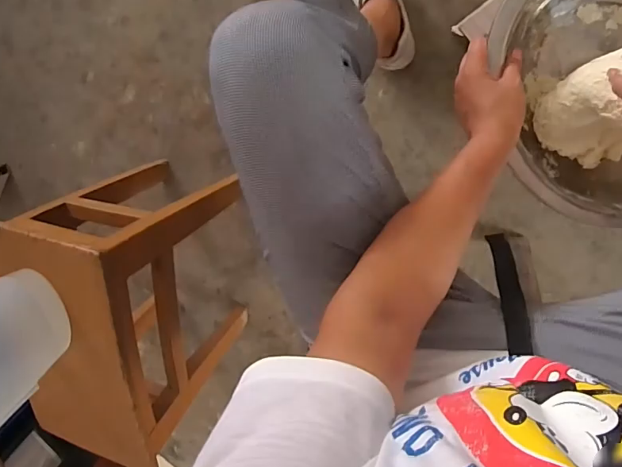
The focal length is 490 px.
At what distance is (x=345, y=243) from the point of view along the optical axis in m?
0.407

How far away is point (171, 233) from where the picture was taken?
24.38 inches

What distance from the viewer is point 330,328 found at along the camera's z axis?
0.346 m

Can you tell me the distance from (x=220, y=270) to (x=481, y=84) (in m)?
0.674

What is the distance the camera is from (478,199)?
0.413 m

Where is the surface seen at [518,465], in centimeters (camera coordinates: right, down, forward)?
(9.5, 12.1, 21.1)

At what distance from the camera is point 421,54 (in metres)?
0.736

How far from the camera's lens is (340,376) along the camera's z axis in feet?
0.918

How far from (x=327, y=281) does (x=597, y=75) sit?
1.113ft

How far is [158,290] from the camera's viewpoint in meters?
0.638

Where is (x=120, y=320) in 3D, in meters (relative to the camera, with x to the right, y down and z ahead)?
(-0.223, 0.100, 0.523)

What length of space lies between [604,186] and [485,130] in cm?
21.3

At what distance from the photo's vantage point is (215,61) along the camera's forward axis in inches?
14.25

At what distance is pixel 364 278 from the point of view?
0.364m

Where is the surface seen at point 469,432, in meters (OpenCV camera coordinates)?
(0.076, 0.107, 0.231)
